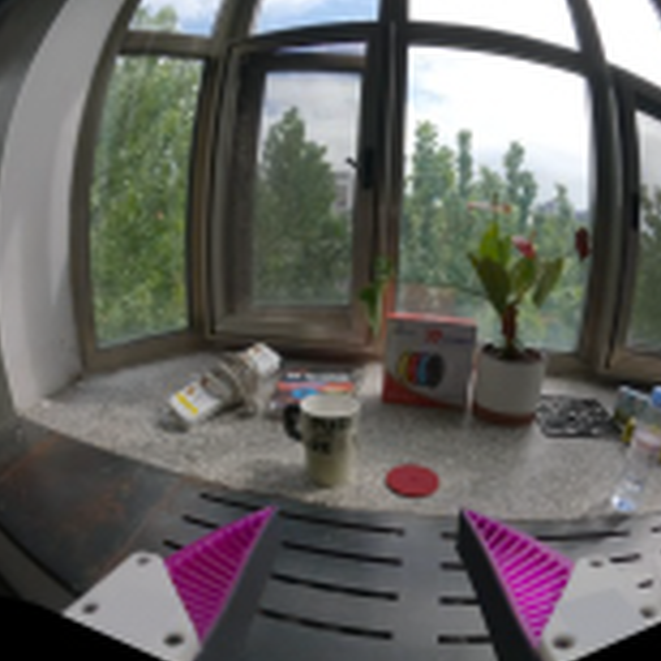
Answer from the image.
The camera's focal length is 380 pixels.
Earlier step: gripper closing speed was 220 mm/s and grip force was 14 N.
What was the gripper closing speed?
The gripper closing speed was 220 mm/s.
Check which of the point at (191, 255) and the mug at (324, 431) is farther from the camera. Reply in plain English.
As for the point at (191, 255) and the mug at (324, 431), the farther away is the point at (191, 255).
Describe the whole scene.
A speckled stone windowsill holds a mug, a red disc, a few boxes, a potted plant and a clear bottle. Behind it, large framed windows look out on green trees and a cloudy sky. Two magenta-ribbed gripper fingers reach in from the bottom.
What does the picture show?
A gripper faces a windowsill with household items on it, with trees visible outside.
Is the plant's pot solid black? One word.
No
